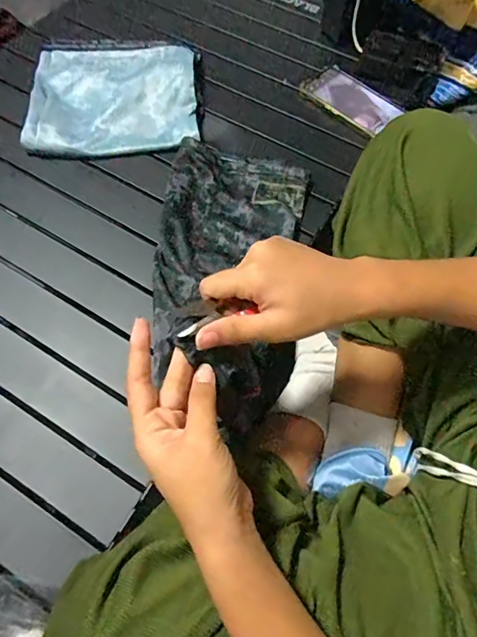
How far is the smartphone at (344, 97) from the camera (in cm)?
64.9
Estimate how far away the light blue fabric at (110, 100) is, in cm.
62.3
